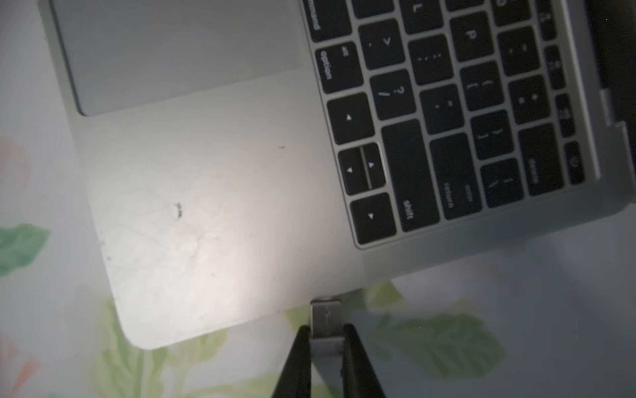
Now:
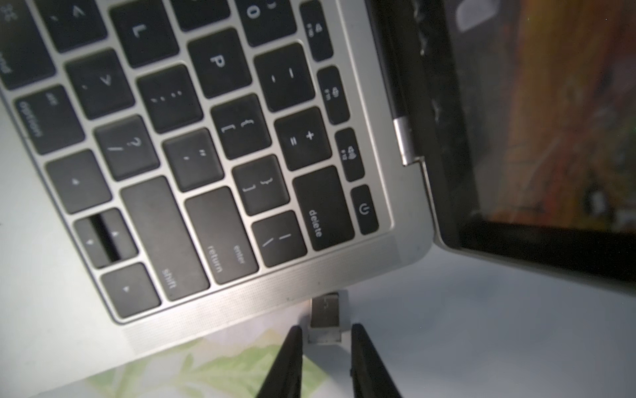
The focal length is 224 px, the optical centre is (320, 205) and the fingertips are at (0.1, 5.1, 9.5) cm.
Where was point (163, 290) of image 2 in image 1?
[400, 220]
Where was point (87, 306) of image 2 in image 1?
[336, 228]
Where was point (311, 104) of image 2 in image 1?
[537, 72]
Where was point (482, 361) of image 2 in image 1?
out of view
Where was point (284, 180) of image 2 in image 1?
[511, 131]
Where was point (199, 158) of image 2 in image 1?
[447, 108]
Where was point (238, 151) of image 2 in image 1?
[477, 105]
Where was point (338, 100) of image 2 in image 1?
[558, 71]
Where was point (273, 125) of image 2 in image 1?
[507, 86]
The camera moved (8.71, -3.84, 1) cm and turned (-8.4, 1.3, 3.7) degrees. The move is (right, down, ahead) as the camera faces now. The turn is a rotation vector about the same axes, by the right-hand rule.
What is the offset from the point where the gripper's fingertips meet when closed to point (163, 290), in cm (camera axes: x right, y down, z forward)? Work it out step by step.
In image 1: (400, 220)
Lens distortion: small
Without the rotation = (400, 220) rotated by (8.4, -1.3, -3.7) degrees = (394, 182)
Disparity in x = 394 - 163 = 231 px
Pixels from centre = 394 - 320 = 74 px
Depth = (focal length · move right - pixels from centre · move ahead) / disparity = (224 · 8.71 - 74 · 1) / 231 = (1951.04 - 74) / 231 = 1877.04 / 231 = 8.1 cm
Right of the camera ≈ -5.7 cm
Down from the camera ≈ 2.9 cm
From the fingertips = (right, down, depth) - fingertips = (-5.7, 2.9, 8.1) - (0.1, 5.1, 9.5) = (-5.8, -2.2, -1.4) cm
Between the fingers? no
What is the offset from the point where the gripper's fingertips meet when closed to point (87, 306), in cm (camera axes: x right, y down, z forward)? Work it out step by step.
In image 1: (336, 228)
Lens distortion: small
Without the rotation = (336, 228) rotated by (8.4, -1.3, -3.7) degrees = (331, 194)
Disparity in x = 331 - 87 = 244 px
Pixels from centre = 331 - 320 = 11 px
Depth = (focal length · move right - pixels from centre · move ahead) / disparity = (224 · 8.71 - 11 · 1) / 244 = (1951.04 - 11) / 244 = 1940.04 / 244 = 8.0 cm
Right of the camera ≈ -8.4 cm
Down from the camera ≈ 3.3 cm
From the fingertips = (right, down, depth) - fingertips = (-8.4, 3.3, 8.0) - (0.1, 5.1, 9.5) = (-8.5, -1.8, -1.5) cm
Between the fingers? no
